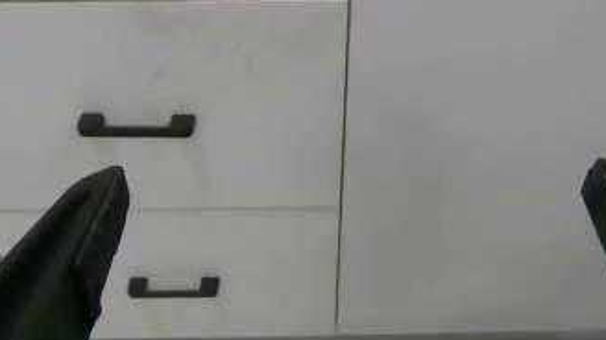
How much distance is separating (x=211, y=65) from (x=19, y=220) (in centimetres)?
27.5

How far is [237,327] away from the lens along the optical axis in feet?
2.374

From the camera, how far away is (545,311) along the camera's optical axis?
2.356 feet

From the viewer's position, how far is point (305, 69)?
20.64 inches

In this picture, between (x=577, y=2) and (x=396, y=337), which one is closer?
(x=577, y=2)

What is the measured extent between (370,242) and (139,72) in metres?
0.288

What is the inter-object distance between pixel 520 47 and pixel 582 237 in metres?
0.251

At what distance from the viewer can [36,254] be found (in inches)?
3.87

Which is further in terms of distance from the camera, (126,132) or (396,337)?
(396,337)

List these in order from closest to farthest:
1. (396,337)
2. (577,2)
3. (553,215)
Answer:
(577,2)
(553,215)
(396,337)

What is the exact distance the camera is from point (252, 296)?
27.21 inches

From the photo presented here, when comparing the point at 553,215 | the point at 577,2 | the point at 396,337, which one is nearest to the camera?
the point at 577,2

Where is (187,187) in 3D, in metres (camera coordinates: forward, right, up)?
(0.599, -0.113, -0.018)

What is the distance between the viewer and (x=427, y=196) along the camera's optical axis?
607 millimetres

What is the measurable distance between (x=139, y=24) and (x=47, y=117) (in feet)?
0.431

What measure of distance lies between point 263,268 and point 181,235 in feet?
0.315

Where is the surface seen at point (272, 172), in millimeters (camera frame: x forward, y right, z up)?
(587, -29, -3)

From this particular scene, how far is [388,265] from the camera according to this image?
2.170ft

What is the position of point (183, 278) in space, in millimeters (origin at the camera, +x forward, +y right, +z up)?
(673, -133, -121)

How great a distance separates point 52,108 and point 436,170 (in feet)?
1.177

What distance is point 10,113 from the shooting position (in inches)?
21.85

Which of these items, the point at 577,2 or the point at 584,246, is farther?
the point at 584,246

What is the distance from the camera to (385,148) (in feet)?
1.874
